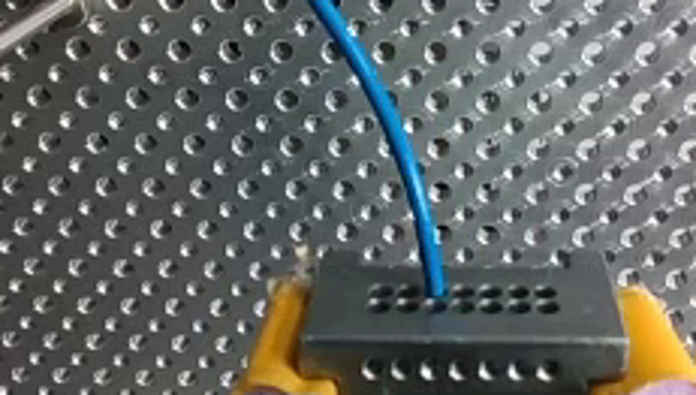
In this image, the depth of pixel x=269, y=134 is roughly 0.372 meters.
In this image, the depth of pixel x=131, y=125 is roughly 0.380 meters.
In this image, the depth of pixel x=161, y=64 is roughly 0.366 meters.
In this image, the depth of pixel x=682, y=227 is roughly 0.361 meters.
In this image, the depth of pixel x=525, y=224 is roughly 0.372 meters.
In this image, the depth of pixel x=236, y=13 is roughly 0.350 meters.
